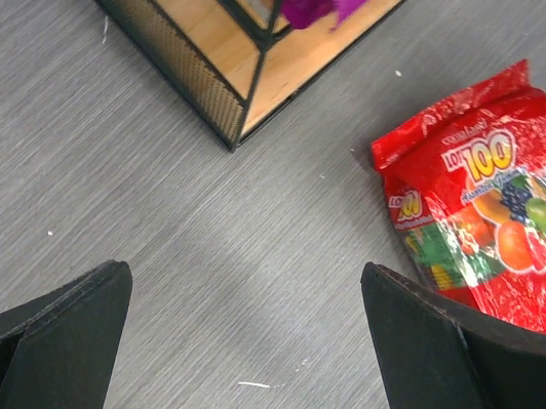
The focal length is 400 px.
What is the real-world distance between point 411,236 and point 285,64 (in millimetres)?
162

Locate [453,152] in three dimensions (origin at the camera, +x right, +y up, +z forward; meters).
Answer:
(0.130, 0.038, 0.298)

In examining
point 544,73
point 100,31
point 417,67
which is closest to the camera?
point 100,31

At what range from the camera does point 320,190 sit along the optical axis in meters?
0.325

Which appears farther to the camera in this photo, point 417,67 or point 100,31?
point 417,67

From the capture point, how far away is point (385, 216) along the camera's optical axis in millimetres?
333

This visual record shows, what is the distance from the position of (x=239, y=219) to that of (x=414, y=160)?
0.446 ft

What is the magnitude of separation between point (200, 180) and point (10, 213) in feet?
0.449

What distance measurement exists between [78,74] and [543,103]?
346 millimetres

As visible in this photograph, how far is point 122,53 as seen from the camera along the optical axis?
30.6 cm

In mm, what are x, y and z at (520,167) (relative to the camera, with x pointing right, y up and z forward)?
(188, 28, 314)

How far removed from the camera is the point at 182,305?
0.292m

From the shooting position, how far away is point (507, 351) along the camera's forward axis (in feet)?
0.225

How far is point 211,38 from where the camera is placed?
30.6cm

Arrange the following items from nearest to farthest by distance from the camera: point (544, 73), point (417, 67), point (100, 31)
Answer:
point (100, 31) → point (417, 67) → point (544, 73)

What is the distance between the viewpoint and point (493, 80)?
307 millimetres

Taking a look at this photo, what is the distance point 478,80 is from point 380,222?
161mm

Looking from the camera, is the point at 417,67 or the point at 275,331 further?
the point at 417,67

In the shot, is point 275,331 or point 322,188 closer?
point 275,331

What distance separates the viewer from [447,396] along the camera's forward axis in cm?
8.7

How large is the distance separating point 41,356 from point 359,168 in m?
0.285

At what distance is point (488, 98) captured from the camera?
0.313 meters

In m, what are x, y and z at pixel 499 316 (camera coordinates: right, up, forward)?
(0.151, -0.075, 0.272)
